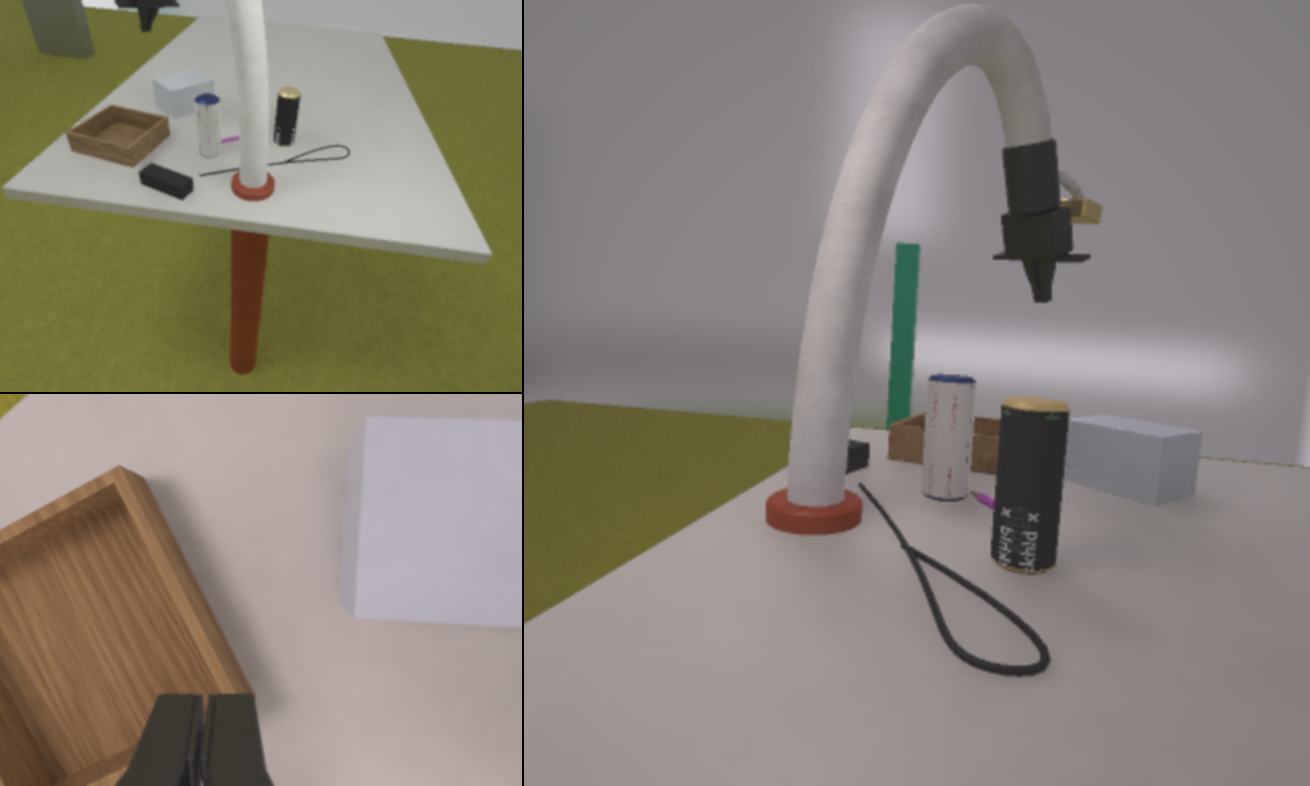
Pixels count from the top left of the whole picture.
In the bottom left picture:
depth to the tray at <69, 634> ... 33.9 cm
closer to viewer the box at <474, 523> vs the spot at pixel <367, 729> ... the box at <474, 523>
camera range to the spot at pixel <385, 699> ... 33.3 cm
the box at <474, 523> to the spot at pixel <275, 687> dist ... 16.0 cm
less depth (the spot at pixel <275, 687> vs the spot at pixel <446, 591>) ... the spot at pixel <446, 591>
